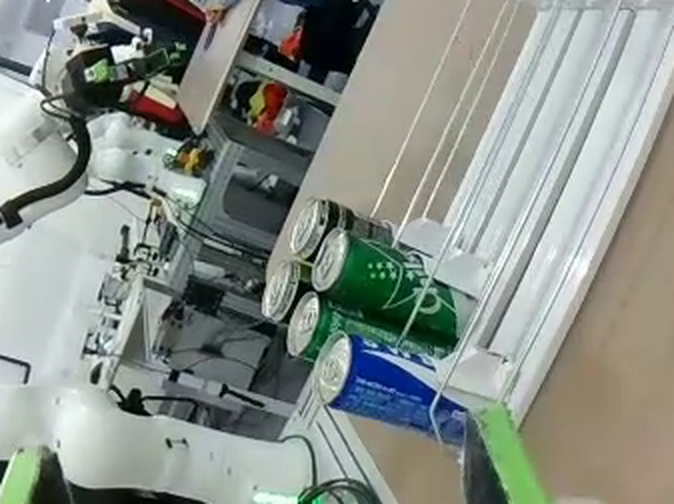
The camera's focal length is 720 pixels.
(1) What distance separates the spot at pixel [157, 369] from the camera?
Solution: 3.37 m
(2) If I drew a straight line from the spot at pixel [157, 369] to the spot at pixel [269, 75], how long would it be?
Solution: 1.55 m
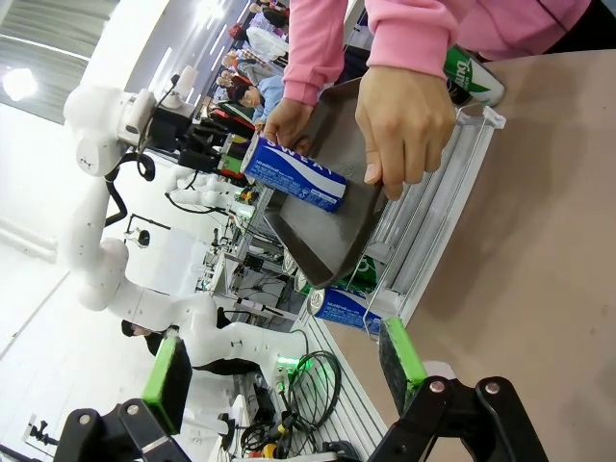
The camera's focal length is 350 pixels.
(3) What distance separates the spot at pixel [38, 320] from the camera?
Solution: 2.74 m
(4) If I drew a straight line from the spot at pixel [184, 305] to the spot at pixel [67, 311], how long would it be?
Solution: 3.17 m
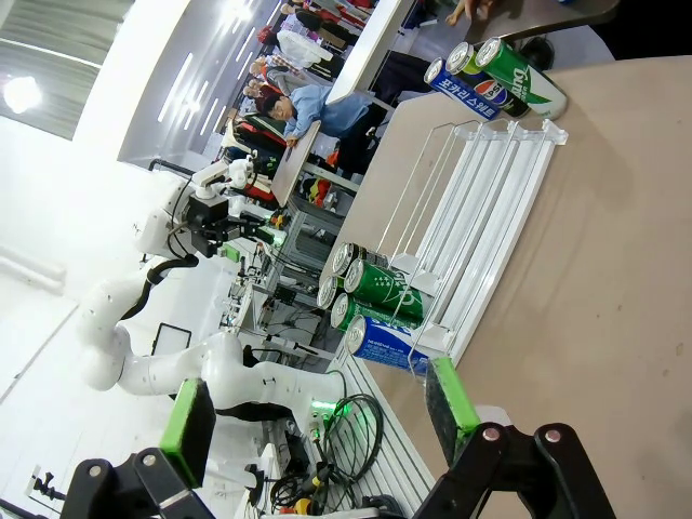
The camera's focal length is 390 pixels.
(5) What distance separates the spot at pixel [209, 310] from the camera?
Solution: 2.87 m
(6) If I drew a straight line from the spot at pixel [629, 387] to the spot at pixel [646, 338], how long would it be?
Solution: 0.05 m
